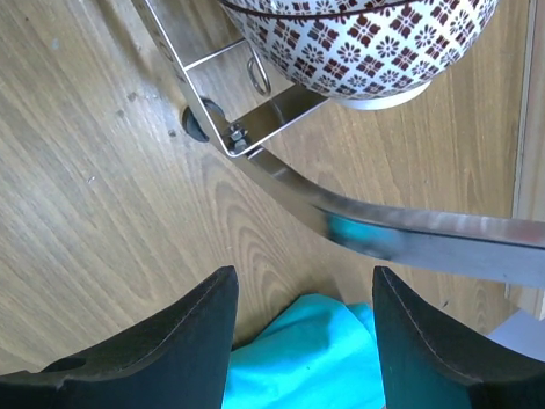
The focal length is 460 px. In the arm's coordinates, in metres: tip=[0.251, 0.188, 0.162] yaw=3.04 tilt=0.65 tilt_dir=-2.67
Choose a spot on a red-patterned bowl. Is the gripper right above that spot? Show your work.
Red-patterned bowl: pixel (363, 20)
Going straight down, the gripper lands at: (168, 139)
Gap right in the picture: about 0.029 m
Gap up in the picture: about 0.075 m
Picture right, in the arm's axes = (cos(yaw), sin(yaw)) = (cos(3.04), sin(3.04)) = (-0.995, 0.101)
Picture up, in the arm's axes = (-sin(yaw), cos(yaw)) = (-0.101, -0.995)
Move = gap right * picture right + gap up * picture up = 0.029 * (-0.995, 0.101) + 0.075 * (-0.101, -0.995) = (-0.036, -0.072) m
Target = tip + move = (0.251, 0.188) + (-0.036, -0.072) = (0.215, 0.116) m
Distance to move = sqrt((-0.036)^2 + (-0.072)^2) = 0.080 m
Lined up (within 0.02 m)? 0.080 >= 0.02, so no
